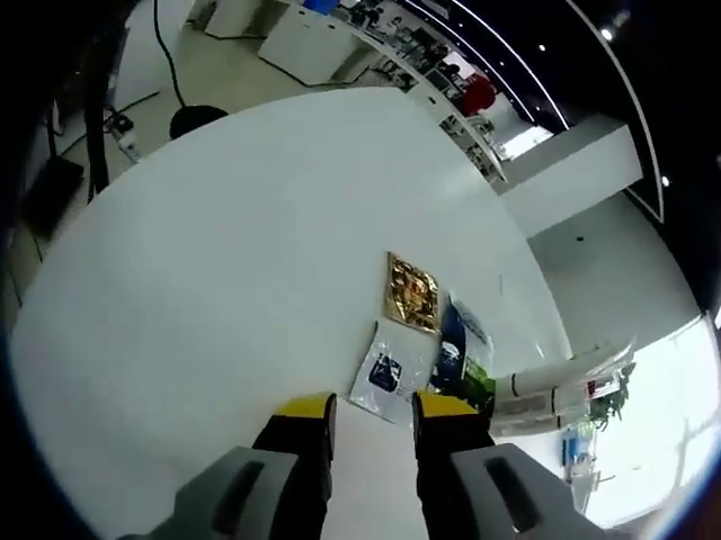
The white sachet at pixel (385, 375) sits 15 cm from the camera.
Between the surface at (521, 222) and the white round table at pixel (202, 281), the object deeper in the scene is the surface at (521, 222).
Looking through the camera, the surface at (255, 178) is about 14 cm away.
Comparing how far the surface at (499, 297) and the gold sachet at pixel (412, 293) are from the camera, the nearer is the gold sachet at pixel (412, 293).
